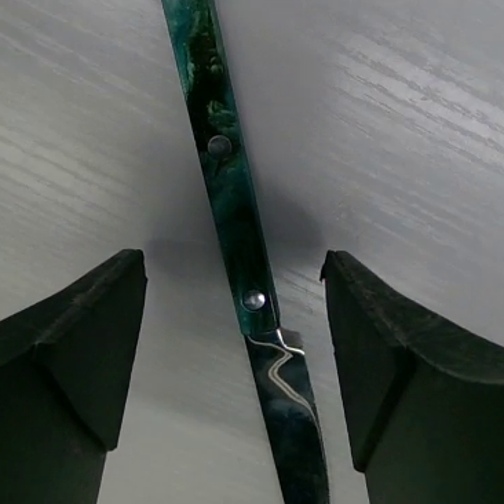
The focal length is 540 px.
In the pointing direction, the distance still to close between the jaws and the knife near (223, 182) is 1.1 cm.
